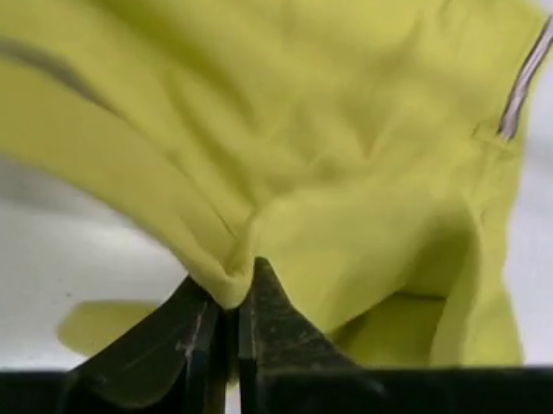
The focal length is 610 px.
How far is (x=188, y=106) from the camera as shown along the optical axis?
406mm

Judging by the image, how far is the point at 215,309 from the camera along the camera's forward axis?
11.0 cm

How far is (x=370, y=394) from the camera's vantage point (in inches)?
1.30

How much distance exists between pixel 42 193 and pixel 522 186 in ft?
1.523

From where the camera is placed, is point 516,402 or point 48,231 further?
point 48,231

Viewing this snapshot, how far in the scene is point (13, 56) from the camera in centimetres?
35.4

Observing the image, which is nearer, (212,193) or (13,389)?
(13,389)

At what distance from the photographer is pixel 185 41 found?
402 mm

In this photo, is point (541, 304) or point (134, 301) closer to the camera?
point (134, 301)

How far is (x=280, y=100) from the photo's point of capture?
44.8 centimetres

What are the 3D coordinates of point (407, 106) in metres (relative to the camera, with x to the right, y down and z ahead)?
(0.111, -0.086, 0.517)

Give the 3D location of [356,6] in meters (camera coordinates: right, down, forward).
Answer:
(0.062, -0.156, 0.471)

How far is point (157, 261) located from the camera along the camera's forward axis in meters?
0.414

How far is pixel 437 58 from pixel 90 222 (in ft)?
1.060

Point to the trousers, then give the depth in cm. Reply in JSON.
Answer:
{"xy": [272, 51], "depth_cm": 43.9}

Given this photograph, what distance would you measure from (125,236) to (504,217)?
15.06 inches

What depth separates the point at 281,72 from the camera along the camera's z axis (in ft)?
1.463

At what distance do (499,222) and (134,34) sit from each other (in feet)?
1.301
